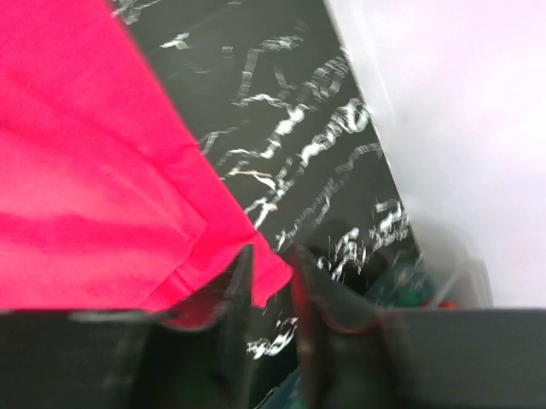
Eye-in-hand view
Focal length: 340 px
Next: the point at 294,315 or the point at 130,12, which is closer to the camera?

point at 130,12

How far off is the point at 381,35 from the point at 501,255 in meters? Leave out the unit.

0.238

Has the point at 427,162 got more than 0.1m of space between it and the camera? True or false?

true

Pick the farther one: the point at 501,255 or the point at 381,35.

point at 501,255

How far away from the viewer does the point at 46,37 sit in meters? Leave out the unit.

0.170

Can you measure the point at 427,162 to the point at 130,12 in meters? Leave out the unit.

0.268

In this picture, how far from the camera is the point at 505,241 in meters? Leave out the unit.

0.308

